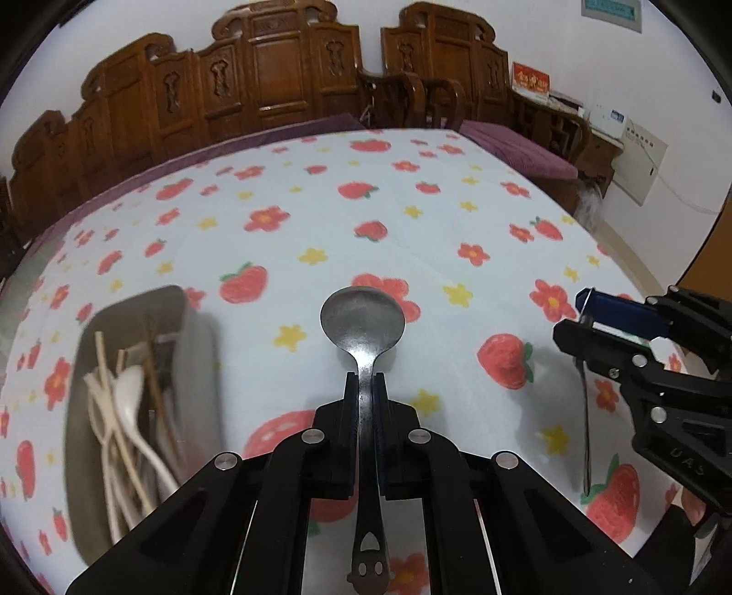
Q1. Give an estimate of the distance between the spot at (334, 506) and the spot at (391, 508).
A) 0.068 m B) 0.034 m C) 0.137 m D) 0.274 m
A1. B

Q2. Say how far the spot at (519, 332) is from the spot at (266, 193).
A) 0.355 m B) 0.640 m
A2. A

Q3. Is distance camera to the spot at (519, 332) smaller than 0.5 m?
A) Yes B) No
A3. A

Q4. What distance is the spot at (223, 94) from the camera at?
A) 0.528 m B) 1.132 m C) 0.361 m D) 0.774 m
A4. D

